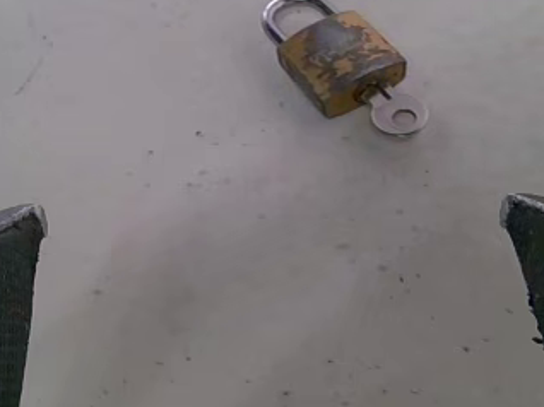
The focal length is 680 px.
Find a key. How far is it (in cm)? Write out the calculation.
Location: (394, 110)
Opposite edges: (368, 97), (421, 127)
Apparent span = √((421 − 368)² + (127 − 97)²) = 61 px
Physical span ≈ 1.5 cm
Depth = focal length × physical span ÷ apparent span = 680 × 1.5 ÷ 61 = 16.7 cm
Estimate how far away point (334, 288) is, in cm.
13.7
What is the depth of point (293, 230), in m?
0.148
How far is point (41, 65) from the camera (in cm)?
19.5
